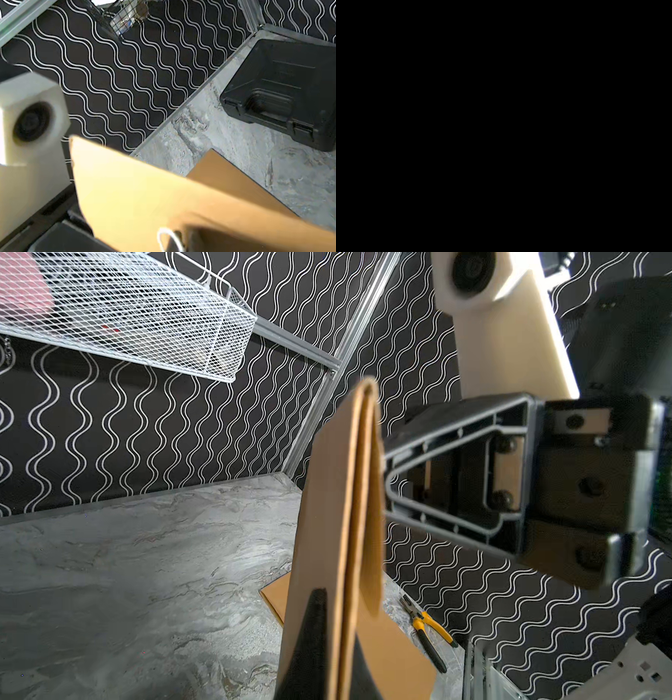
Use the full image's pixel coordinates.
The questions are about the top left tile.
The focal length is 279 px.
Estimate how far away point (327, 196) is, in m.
0.449
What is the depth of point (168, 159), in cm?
65.3
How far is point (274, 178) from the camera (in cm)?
50.7
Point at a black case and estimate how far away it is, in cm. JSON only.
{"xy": [297, 91], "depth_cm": 52.6}
